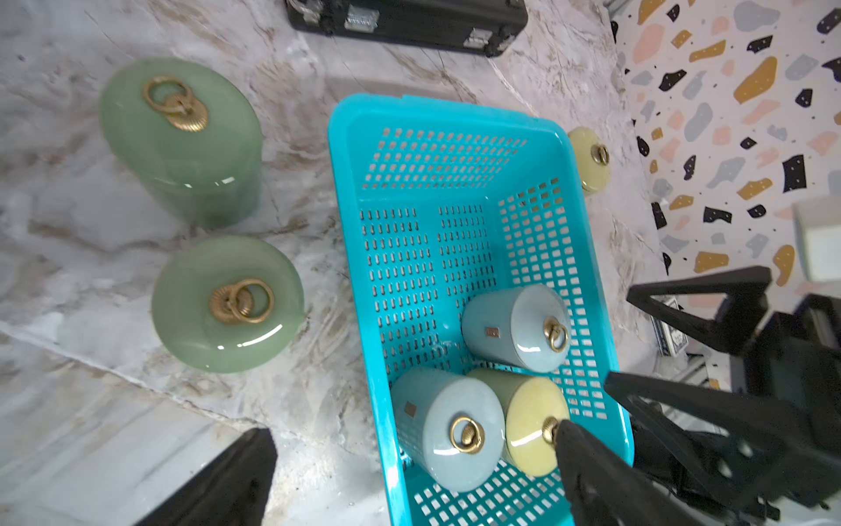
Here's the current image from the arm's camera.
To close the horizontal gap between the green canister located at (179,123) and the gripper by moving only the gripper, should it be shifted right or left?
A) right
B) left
B
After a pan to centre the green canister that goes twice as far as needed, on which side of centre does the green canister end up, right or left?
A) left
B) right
B
